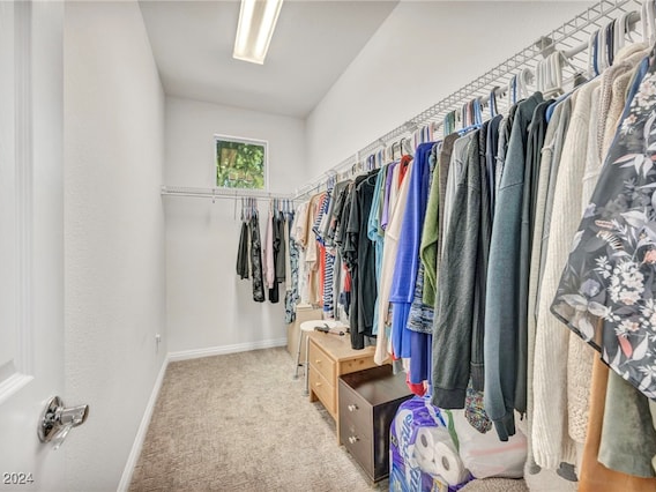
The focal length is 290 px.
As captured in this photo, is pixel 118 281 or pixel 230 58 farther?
pixel 230 58

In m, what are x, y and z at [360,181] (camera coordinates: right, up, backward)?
(0.16, 0.30, -1.38)

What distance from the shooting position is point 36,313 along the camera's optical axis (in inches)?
19.6

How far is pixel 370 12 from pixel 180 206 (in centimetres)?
267

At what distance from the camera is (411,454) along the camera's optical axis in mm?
1279

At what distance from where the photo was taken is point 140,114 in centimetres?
212

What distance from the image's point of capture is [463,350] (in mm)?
737

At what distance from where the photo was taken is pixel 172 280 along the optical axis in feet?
11.1

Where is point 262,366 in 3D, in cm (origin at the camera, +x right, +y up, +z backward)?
(-68, -127, -311)

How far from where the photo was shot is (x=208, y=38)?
2.42m

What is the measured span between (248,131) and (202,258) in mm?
1654

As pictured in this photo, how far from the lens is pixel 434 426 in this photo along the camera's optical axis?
125 centimetres

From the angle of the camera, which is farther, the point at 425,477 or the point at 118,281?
the point at 118,281

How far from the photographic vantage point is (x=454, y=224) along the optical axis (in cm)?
78

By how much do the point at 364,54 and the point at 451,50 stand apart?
3.59ft

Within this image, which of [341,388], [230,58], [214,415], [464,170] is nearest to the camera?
[464,170]

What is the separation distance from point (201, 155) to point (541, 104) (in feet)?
11.6

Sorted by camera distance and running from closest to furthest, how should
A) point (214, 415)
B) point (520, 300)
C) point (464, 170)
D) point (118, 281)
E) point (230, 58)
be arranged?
point (520, 300), point (464, 170), point (118, 281), point (214, 415), point (230, 58)

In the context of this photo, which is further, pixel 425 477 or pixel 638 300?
pixel 425 477

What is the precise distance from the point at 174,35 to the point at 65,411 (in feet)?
9.24

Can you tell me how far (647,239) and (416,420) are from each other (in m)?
1.19

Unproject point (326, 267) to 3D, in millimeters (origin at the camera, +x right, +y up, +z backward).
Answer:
(-6, -130, -1775)

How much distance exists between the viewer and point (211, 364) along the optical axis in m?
3.20
